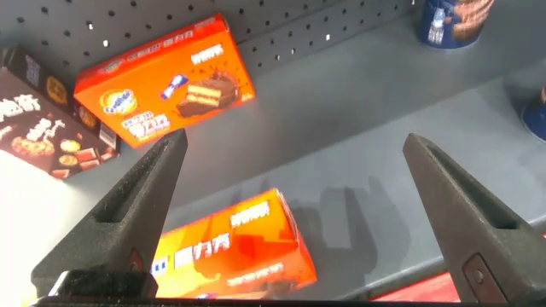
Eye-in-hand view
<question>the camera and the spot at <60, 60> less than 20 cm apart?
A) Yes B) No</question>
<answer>B</answer>
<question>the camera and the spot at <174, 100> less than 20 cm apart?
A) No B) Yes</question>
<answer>A</answer>
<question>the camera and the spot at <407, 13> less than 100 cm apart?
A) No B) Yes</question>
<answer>B</answer>
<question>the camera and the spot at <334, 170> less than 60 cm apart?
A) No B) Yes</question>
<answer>B</answer>
